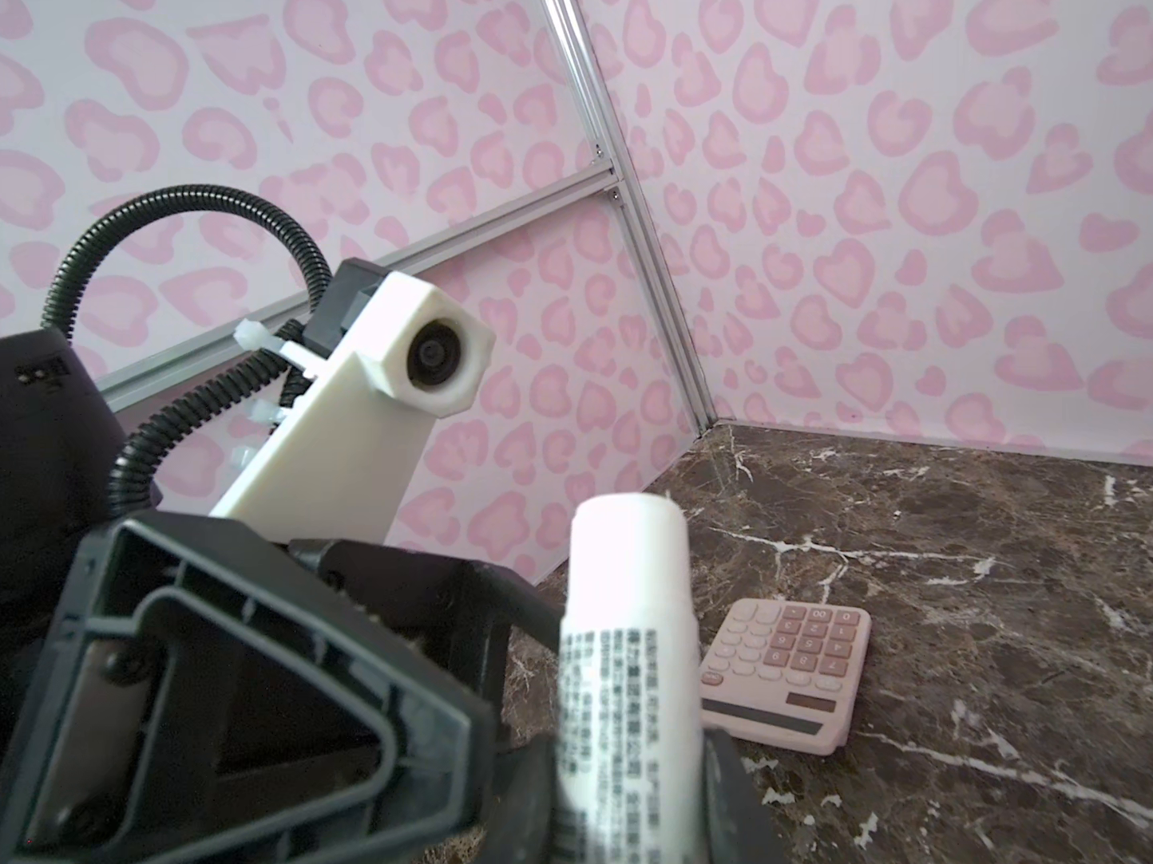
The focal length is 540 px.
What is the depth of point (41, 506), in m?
0.146
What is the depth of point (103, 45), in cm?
48.2
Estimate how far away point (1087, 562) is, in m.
0.406
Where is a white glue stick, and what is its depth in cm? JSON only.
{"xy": [630, 830], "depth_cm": 7.5}
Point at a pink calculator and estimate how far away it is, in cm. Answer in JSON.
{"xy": [784, 653], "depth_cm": 41.6}
